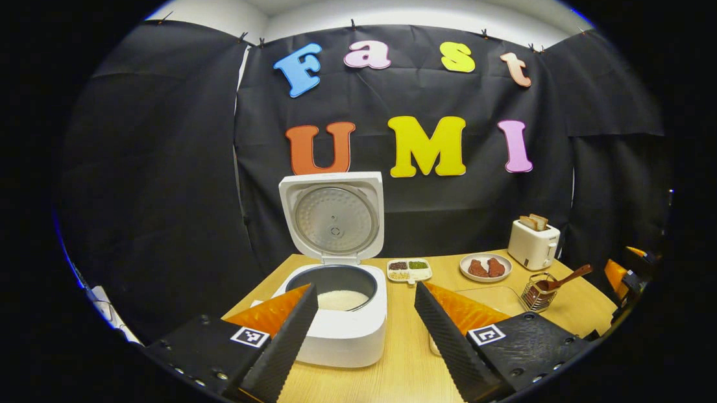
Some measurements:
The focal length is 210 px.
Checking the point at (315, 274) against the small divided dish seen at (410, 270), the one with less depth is the point at (315, 274).
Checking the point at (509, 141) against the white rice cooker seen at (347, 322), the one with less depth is the white rice cooker seen at (347, 322).
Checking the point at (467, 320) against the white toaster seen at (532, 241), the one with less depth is the point at (467, 320).
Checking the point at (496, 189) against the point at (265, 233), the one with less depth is the point at (496, 189).
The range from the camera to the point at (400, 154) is 32.4 in.
